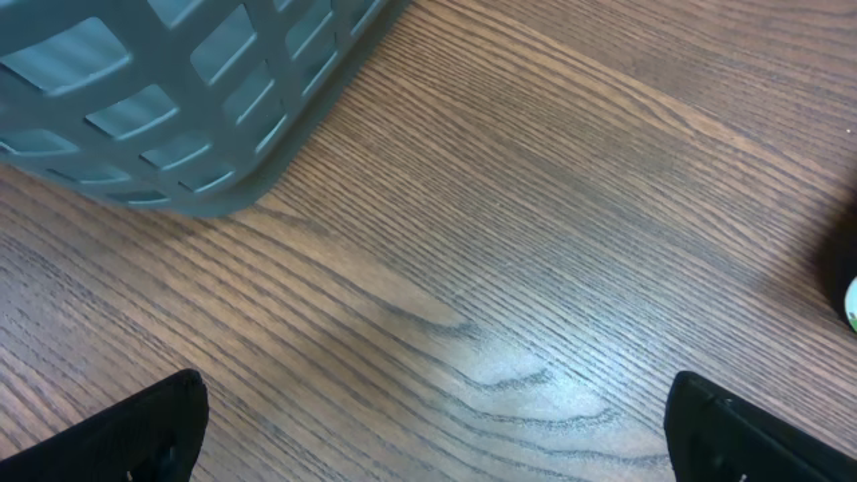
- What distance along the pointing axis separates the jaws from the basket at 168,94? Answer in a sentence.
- The forward offset of the basket at 168,94 from the gripper's fingertips along the gripper's pointing direction is 51 mm.
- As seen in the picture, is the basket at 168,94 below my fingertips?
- No.
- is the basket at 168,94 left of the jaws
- Yes.
